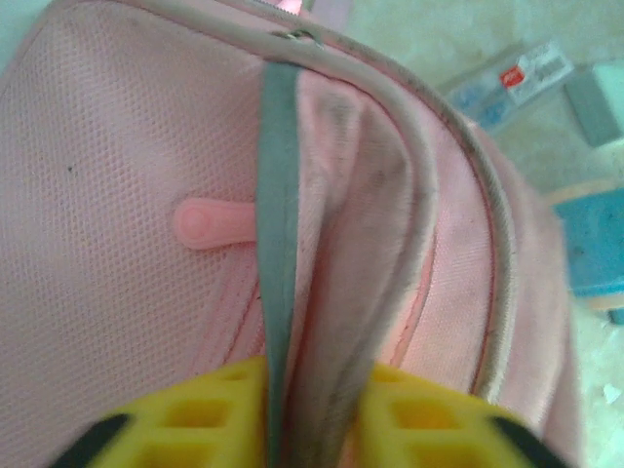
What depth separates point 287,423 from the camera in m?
0.082

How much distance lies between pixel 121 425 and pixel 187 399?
12mm

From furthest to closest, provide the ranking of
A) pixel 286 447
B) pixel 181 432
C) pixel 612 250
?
pixel 612 250 → pixel 286 447 → pixel 181 432

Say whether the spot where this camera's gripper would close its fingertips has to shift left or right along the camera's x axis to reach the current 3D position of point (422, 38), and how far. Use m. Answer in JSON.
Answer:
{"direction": "right", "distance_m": 0.091}

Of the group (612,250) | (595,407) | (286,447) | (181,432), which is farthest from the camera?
(595,407)

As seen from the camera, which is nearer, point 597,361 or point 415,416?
point 415,416

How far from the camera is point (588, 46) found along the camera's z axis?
34.4cm

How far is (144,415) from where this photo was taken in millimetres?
64

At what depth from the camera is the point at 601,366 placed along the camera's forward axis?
26.5cm

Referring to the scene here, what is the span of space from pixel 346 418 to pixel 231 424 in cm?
2.3

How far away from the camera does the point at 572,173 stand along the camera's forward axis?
30.2cm

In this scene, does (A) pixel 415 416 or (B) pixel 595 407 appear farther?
(B) pixel 595 407

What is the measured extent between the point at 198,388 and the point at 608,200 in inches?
10.36

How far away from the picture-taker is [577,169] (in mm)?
305

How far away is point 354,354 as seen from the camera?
0.078 meters

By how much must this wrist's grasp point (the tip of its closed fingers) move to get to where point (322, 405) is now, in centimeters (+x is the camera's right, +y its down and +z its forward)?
(0.3, 0.0, -1.7)

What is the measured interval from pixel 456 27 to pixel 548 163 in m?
0.132

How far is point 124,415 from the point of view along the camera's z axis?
0.065 metres

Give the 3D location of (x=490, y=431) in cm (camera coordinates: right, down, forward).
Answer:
(2.9, 3.1, 6.0)

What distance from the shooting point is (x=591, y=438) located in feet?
0.818

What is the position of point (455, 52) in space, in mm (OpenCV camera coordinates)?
(119, -147, 302)

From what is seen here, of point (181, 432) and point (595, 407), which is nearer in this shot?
point (181, 432)

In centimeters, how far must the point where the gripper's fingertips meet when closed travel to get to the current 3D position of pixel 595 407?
26.6

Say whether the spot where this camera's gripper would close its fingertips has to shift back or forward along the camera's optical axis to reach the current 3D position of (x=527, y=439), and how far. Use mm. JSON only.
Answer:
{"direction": "back", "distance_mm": 35}

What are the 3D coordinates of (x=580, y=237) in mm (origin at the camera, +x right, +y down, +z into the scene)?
(167, 0, 231)

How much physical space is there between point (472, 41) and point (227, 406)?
0.341 meters

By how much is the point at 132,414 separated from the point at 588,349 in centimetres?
30.8
